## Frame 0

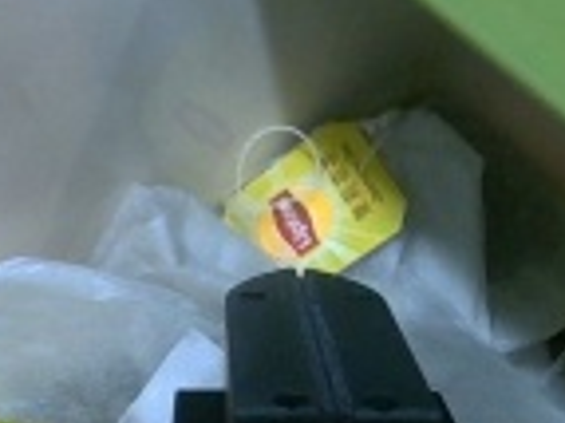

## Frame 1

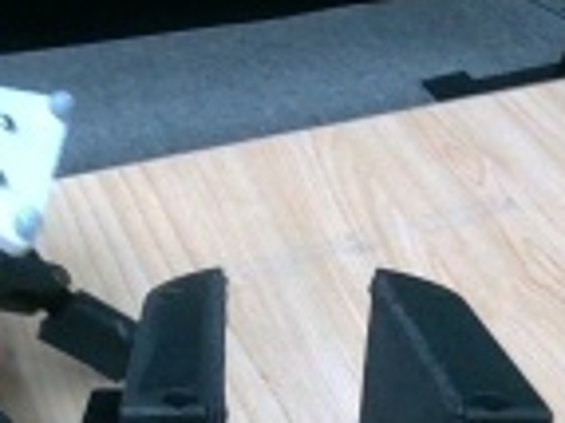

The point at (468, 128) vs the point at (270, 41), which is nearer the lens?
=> the point at (468, 128)
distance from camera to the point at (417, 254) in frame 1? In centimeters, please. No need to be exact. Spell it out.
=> thirty-nine centimetres
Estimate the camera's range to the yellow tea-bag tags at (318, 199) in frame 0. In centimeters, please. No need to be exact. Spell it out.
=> seventeen centimetres
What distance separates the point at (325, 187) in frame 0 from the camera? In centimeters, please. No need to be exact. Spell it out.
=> seventeen centimetres
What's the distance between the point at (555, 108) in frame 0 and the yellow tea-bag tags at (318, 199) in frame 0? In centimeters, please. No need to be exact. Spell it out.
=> eight centimetres
